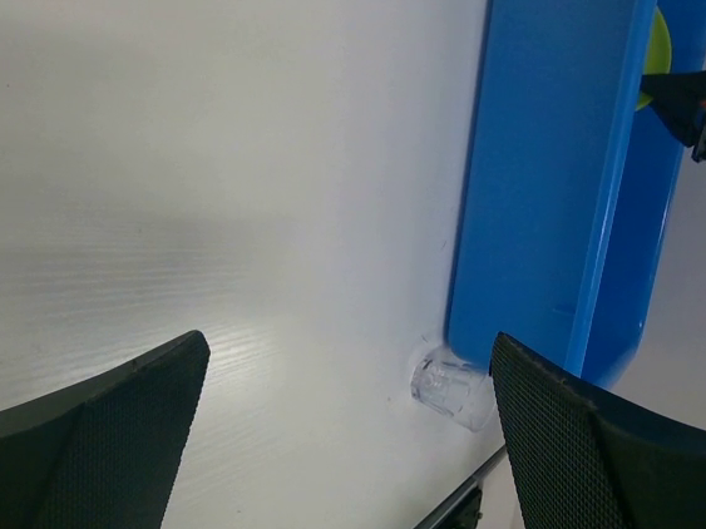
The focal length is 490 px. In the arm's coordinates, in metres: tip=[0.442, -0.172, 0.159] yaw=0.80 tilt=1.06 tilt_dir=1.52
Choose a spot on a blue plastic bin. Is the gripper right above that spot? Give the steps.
Blue plastic bin: at (573, 173)
Spot straight below the gripper: (113, 270)
Gap right in the picture ≈ 0.328 m
Gap up in the picture ≈ 0.037 m
Picture right, in the arm's axes = (cos(yaw), sin(yaw)) = (cos(0.80), sin(0.80)) = (0.697, 0.717)
Picture up, in the arm's axes = (-sin(yaw), cos(yaw)) = (-0.717, 0.697)
Move = gap right × picture right + gap up × picture up = 0.328 × (0.697, 0.717) + 0.037 × (-0.717, 0.697) = (0.202, 0.261) m
New position = tip + move = (0.442, -0.172) + (0.202, 0.261) = (0.644, 0.089) m
Length of the move = √(0.202² + 0.261²) = 0.330 m
Lined up (within 0.02 m)? 0.330 ≥ 0.02, so no
